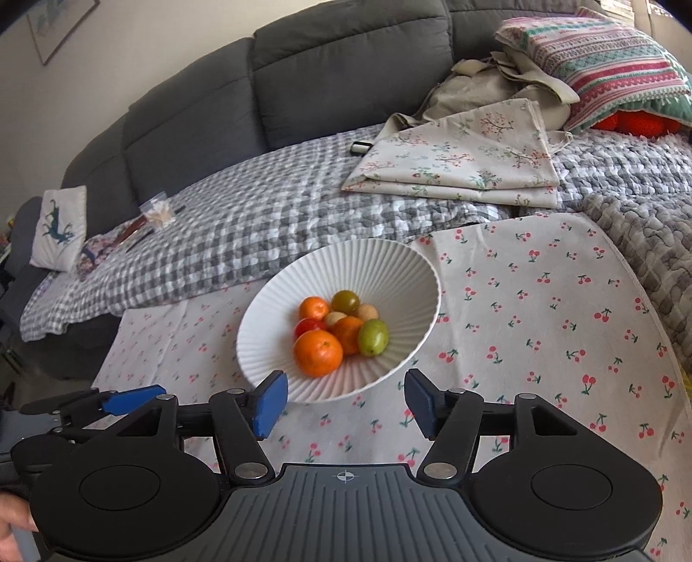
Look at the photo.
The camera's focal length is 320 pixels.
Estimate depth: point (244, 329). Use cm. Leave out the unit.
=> 34.4
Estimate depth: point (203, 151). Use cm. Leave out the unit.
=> 87.2
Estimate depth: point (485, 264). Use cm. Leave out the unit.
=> 33.6
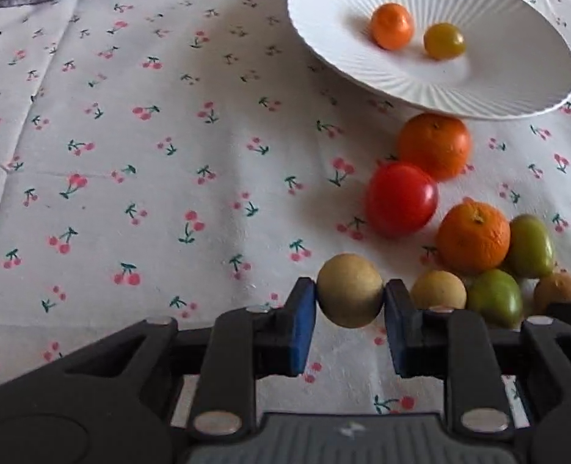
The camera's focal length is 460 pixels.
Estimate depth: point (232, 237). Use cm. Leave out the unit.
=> 22.5
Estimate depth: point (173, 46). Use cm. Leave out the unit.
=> 30.5
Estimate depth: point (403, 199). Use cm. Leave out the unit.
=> 21.6
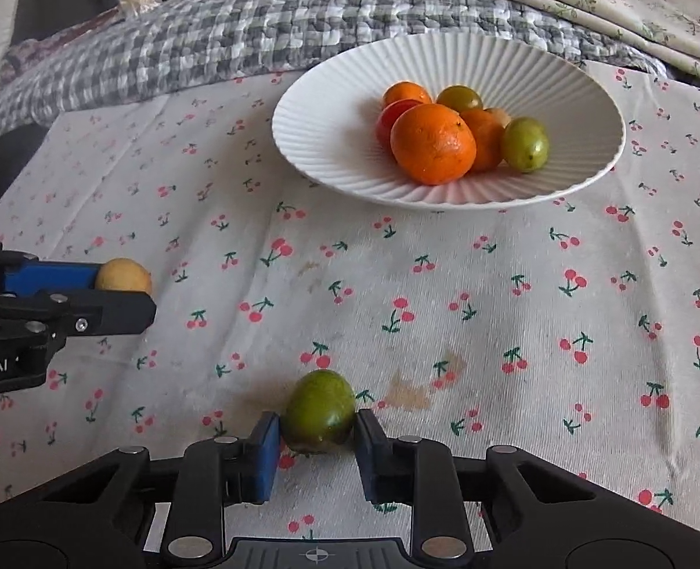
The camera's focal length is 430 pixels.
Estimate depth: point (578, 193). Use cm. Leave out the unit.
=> 23.1
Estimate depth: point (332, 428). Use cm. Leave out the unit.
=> 12.9
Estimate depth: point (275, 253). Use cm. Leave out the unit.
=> 23.3
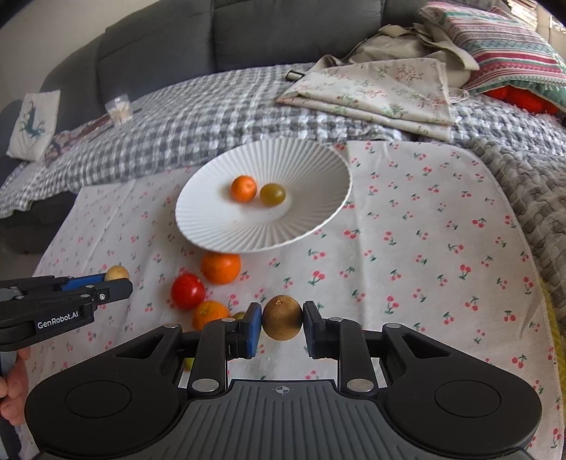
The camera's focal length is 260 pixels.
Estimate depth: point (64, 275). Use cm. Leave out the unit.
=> 33.0
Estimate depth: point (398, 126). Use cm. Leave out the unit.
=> 36.0
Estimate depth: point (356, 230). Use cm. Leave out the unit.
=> 28.7
